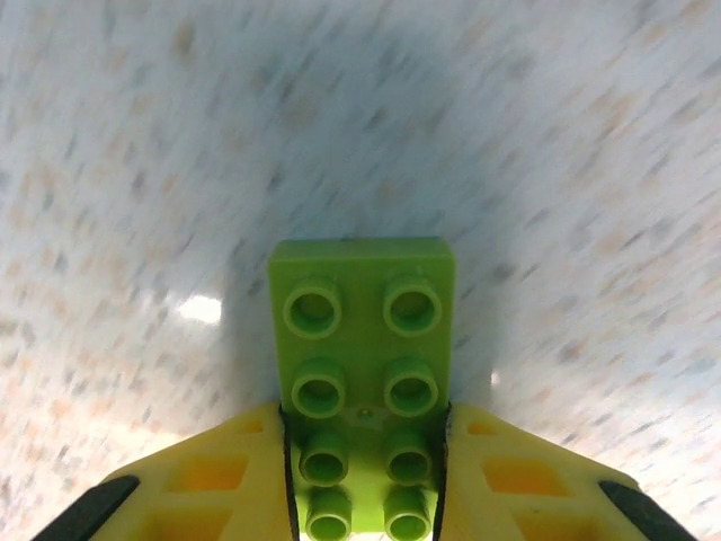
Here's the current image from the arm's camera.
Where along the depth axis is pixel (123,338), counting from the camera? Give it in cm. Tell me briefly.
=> Roughly 8.8 cm from the viewpoint.
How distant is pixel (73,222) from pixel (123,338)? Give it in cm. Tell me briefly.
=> Around 2.5 cm.
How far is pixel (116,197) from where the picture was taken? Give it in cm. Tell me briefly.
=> It's roughly 7.8 cm from the lens.
